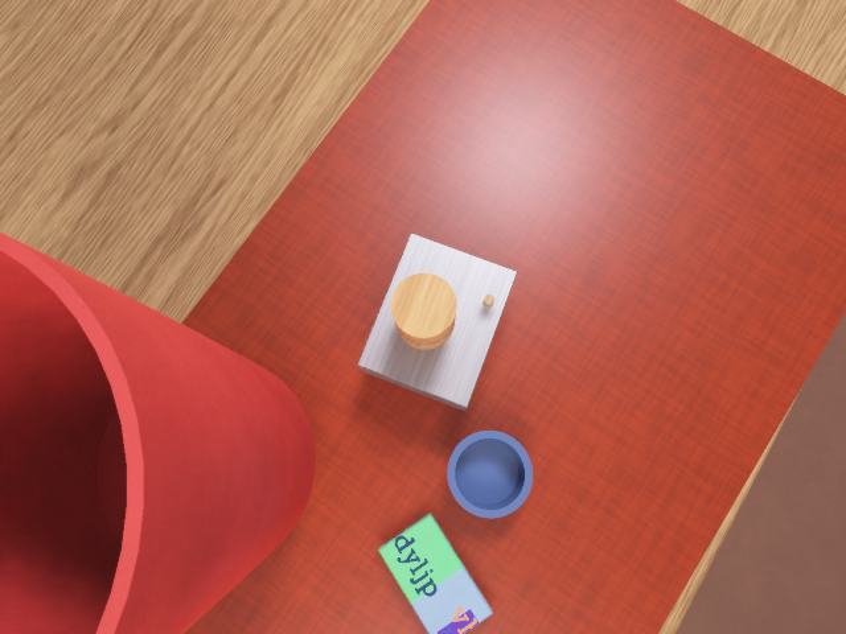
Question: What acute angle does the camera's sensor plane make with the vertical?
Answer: 79°

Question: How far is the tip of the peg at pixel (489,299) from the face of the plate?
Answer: 0.01 m

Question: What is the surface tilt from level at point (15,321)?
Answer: 88°

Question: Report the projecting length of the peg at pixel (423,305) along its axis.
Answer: 0.04 m

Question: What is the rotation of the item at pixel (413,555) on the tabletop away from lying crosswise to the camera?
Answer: 57°

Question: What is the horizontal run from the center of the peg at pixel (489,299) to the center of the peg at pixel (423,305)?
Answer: 0.03 m

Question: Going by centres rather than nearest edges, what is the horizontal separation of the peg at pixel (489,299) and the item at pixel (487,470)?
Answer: 0.08 m

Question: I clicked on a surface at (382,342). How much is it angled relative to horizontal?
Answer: 0°

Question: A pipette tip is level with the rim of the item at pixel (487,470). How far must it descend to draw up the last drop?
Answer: 0.02 m

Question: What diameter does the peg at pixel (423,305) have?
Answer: 0.03 m

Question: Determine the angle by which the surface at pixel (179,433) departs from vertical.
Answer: 1°

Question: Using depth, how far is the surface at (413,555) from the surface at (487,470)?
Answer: 0.06 m

